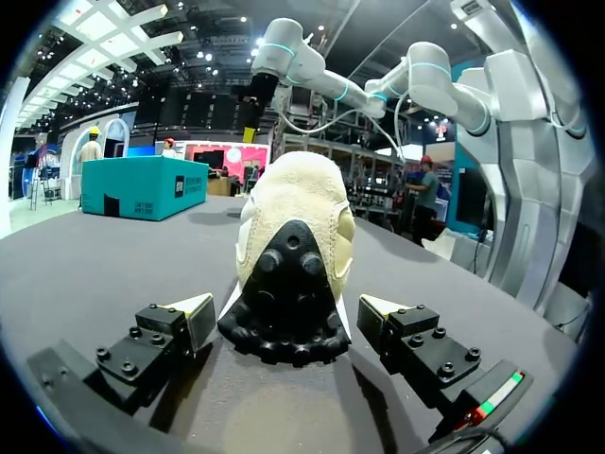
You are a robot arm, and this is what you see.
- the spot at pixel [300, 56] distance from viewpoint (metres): 0.40
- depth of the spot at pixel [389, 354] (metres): 0.07
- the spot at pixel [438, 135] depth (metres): 3.81
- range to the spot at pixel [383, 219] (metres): 2.77
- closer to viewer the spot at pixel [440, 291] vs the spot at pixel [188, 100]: spot at pixel [440, 291]
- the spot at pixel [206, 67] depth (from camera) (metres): 3.96
